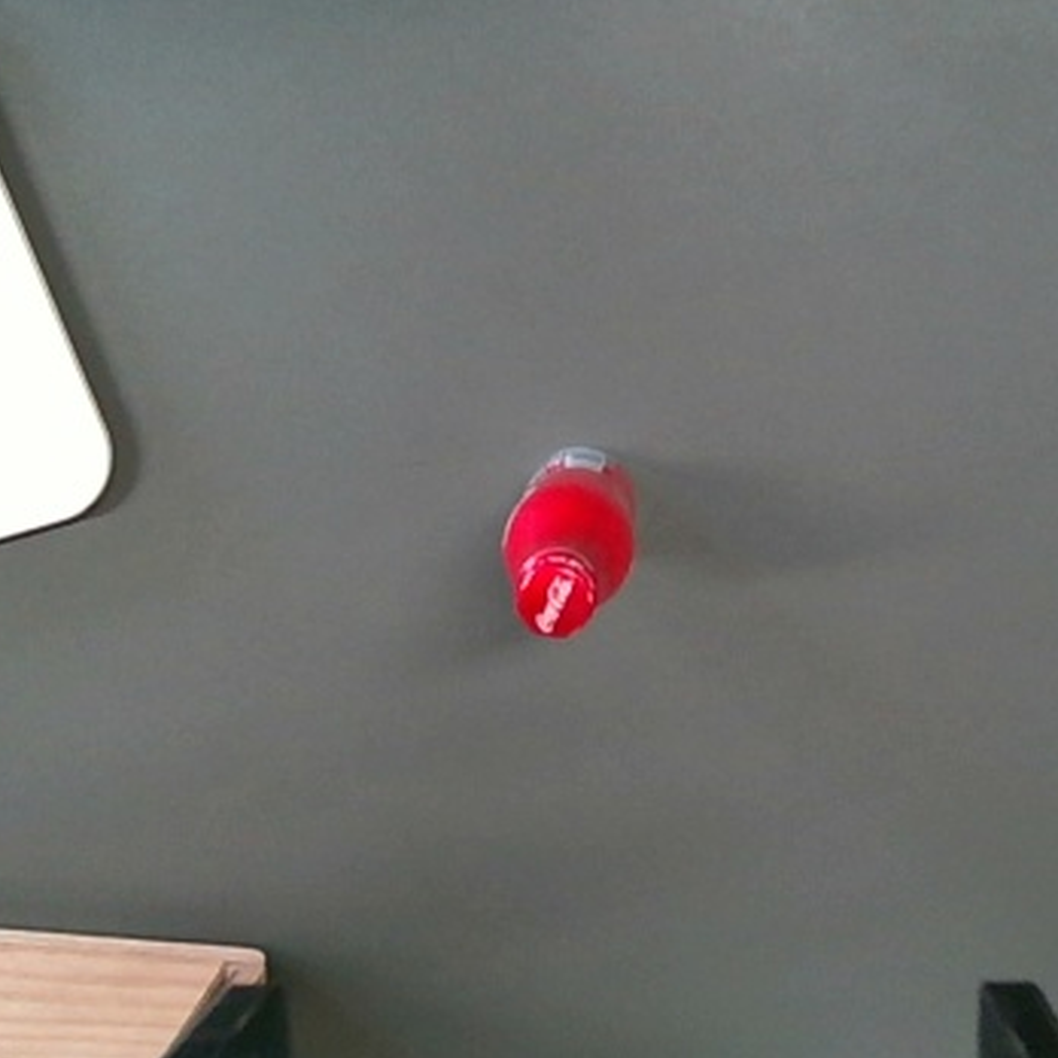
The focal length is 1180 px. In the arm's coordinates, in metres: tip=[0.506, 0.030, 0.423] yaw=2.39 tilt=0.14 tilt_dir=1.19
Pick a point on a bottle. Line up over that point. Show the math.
Bottle: at (563, 551)
Going straight down, the gripper lands at: (630, 507)
Error right in the image ≈ -0.024 m
Error up in the image ≈ 0.001 m
Image right, in the arm's axes = (cos(yaw), sin(yaw)) = (cos(2.39), sin(2.39)) = (-0.731, 0.683)
Image up, in the arm's axes = (-sin(yaw), cos(yaw)) = (-0.683, -0.731)
Move = error right · image right + error up · image up = -0.024 · (-0.731, 0.683) + 0.001 · (-0.683, -0.731) = (0.017, -0.017) m
Goal = tip + move = (0.506, 0.030) + (0.017, -0.017) = (0.523, 0.013) m
Length of the move = √(0.017² + (-0.017)²) = 0.024 m
Lined up before the move (within 0.02 m)? 0.024 ≥ 0.02, so no
